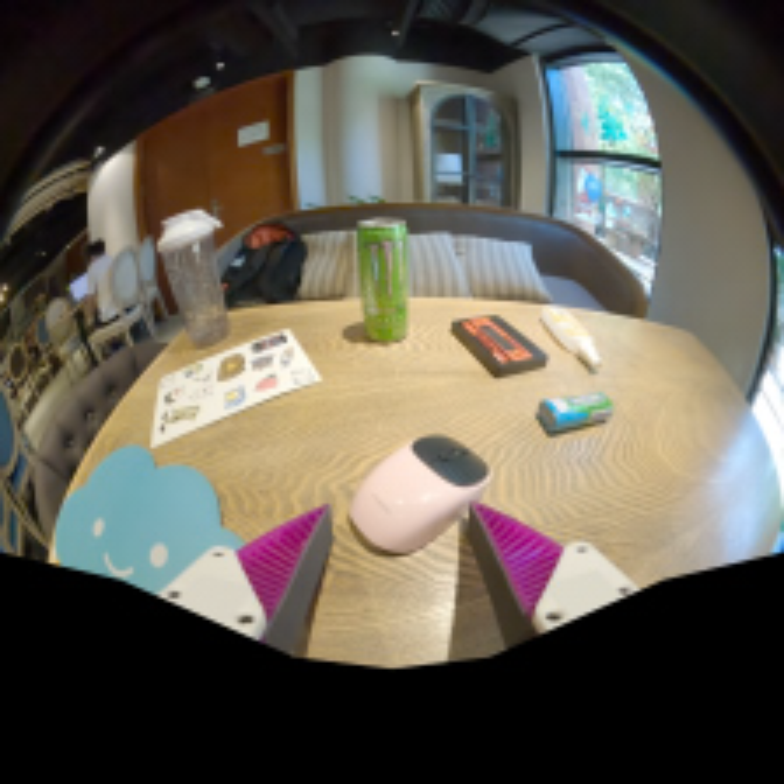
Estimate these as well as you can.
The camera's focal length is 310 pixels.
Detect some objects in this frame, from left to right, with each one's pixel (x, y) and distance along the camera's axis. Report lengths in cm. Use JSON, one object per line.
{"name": "white chair", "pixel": [148, 260], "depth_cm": 196.2}
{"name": "clear plastic tumbler", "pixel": [187, 239], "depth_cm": 30.4}
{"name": "white sticker sheet", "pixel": [218, 386], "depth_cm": 32.9}
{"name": "black backpack", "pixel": [267, 264], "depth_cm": 110.6}
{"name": "striped cushion", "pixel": [330, 257], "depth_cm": 117.2}
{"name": "green drink can", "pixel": [383, 243], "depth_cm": 30.7}
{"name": "pink computer mouse", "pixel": [425, 484], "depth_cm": 18.6}
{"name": "striped cushion", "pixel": [435, 271], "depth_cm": 105.5}
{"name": "striped cushion", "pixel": [491, 267], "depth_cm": 106.2}
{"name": "white tube", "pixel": [561, 323], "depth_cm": 40.0}

